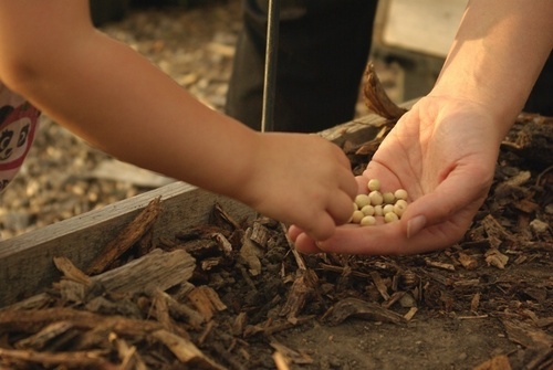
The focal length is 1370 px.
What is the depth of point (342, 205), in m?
0.948
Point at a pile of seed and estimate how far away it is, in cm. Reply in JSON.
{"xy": [378, 205], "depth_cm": 107.0}
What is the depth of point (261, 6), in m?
1.413
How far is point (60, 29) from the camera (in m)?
0.872
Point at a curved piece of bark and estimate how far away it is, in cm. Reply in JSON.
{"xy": [378, 96], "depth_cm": 124.4}
